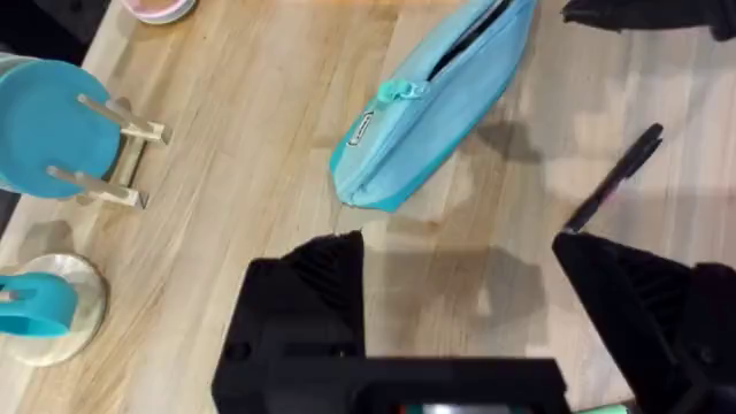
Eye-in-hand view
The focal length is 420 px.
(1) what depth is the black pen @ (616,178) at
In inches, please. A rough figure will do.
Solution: 14
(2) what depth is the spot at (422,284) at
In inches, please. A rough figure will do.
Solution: 14
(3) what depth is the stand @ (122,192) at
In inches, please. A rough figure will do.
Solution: 15
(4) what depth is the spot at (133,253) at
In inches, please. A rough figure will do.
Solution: 15
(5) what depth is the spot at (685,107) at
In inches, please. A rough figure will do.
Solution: 15
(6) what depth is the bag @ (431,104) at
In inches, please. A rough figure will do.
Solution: 13
